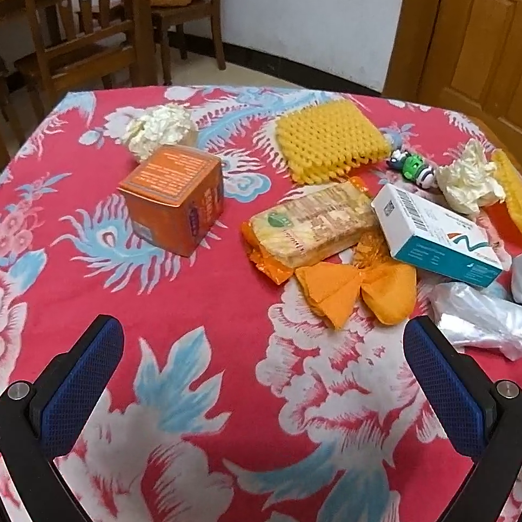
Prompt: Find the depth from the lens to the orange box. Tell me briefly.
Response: Estimated at 176 millimetres.

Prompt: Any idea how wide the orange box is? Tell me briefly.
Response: 59 millimetres wide.

